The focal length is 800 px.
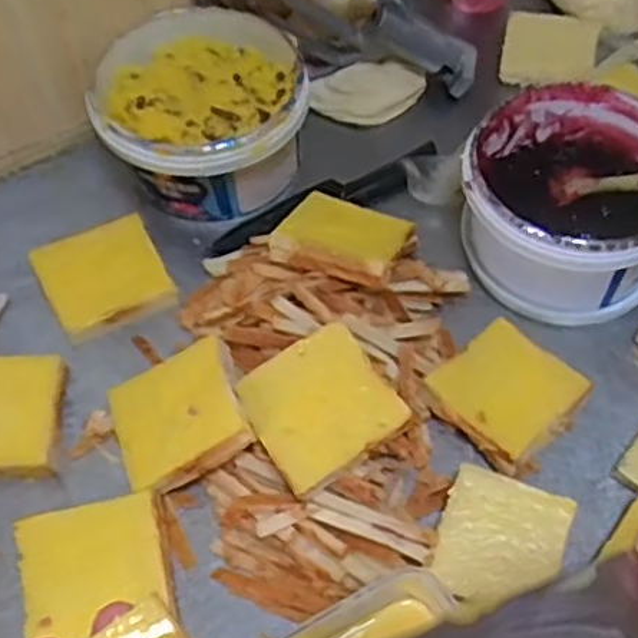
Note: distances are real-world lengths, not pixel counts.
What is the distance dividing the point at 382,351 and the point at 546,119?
0.29m

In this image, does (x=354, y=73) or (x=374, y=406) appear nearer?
(x=374, y=406)

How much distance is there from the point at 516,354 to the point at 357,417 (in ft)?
0.54

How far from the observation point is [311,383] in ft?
2.17

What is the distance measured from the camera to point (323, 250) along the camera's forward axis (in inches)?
29.01

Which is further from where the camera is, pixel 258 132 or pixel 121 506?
pixel 258 132

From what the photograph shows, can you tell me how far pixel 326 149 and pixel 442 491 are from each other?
1.568 ft

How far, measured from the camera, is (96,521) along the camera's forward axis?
0.64 metres

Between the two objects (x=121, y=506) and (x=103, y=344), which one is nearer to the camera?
(x=121, y=506)

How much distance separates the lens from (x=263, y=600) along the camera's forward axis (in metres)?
0.62

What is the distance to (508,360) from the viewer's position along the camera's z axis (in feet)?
2.30

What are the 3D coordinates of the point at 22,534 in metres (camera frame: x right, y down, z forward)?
(-0.232, 0.171, 0.637)

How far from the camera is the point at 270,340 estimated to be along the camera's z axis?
708 mm

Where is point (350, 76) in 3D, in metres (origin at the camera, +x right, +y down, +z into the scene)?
(0.038, -0.261, 0.925)

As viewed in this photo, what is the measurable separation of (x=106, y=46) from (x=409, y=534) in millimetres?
577

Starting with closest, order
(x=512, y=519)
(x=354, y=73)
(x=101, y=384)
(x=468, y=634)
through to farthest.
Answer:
(x=468, y=634)
(x=512, y=519)
(x=101, y=384)
(x=354, y=73)

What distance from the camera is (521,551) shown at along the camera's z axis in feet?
2.01

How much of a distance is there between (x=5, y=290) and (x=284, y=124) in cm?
32.4

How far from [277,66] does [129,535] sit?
48.8 centimetres

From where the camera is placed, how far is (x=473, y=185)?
0.71 metres

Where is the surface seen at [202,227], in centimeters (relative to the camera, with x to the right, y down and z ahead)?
(-11.6, -9.0, 85.4)

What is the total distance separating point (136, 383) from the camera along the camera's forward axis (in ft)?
2.29

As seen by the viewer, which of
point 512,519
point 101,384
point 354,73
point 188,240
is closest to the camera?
point 512,519
